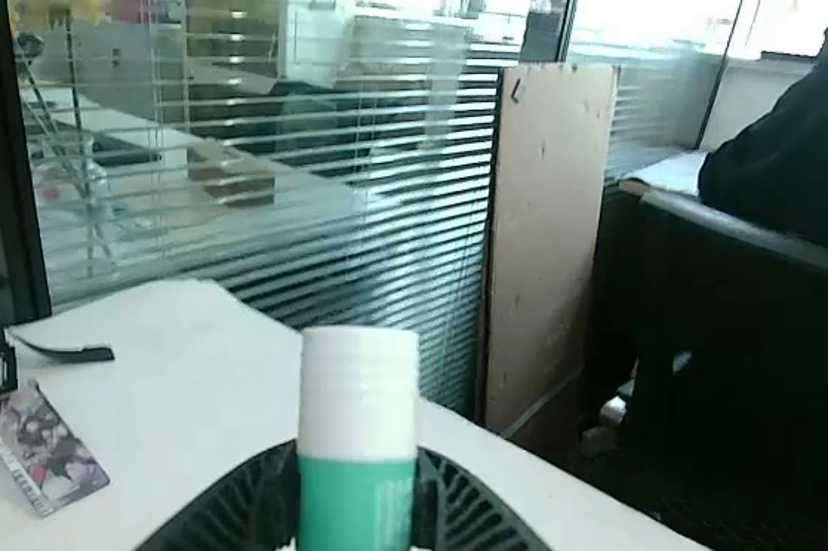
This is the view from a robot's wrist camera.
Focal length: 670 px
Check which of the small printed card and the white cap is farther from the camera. The small printed card.
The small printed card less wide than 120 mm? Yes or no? Yes.
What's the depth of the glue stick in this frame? About 123 mm.
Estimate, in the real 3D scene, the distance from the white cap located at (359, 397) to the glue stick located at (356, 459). About 12 mm.
